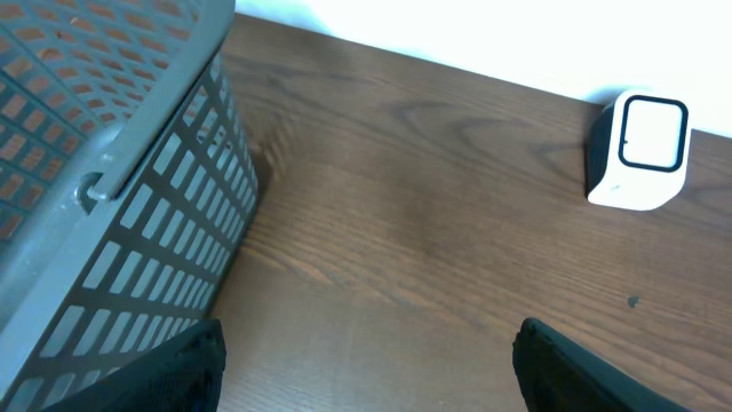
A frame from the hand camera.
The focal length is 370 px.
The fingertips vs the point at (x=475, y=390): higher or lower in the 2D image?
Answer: higher
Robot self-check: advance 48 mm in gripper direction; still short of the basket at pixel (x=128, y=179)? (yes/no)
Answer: yes
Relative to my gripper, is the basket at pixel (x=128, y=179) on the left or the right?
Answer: left
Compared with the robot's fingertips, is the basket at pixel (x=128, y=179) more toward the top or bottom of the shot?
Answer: top
